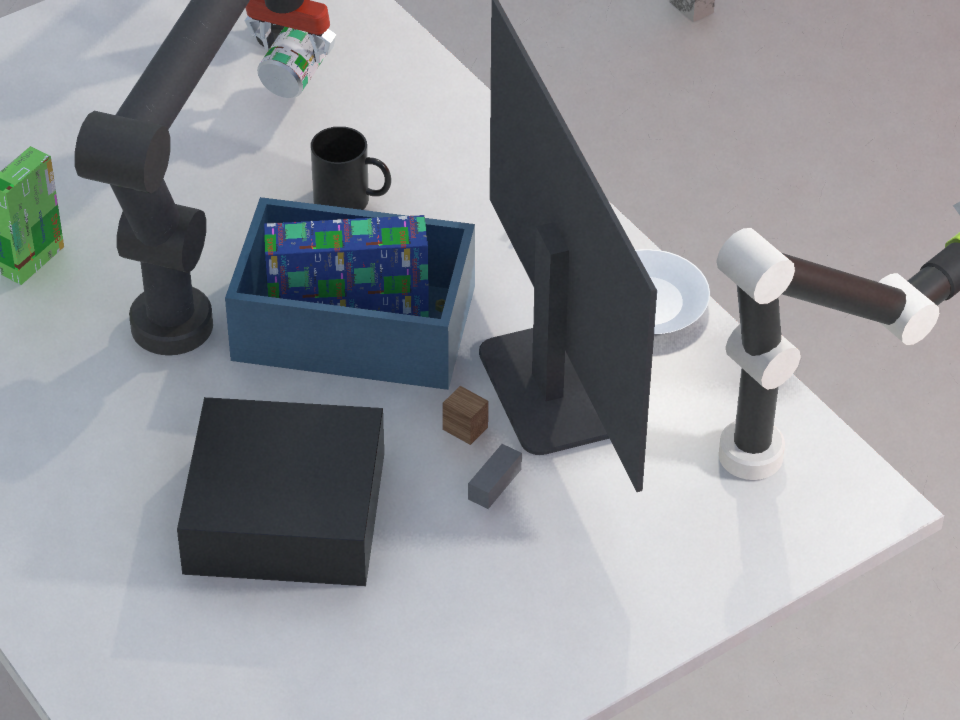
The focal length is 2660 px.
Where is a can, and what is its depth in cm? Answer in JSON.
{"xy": [288, 64], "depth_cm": 384.4}
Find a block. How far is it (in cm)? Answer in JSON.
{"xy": [465, 415], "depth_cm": 346.2}
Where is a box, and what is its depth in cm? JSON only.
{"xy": [28, 215], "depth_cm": 364.3}
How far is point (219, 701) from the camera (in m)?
3.21
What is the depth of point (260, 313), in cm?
352.4
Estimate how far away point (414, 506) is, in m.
3.42
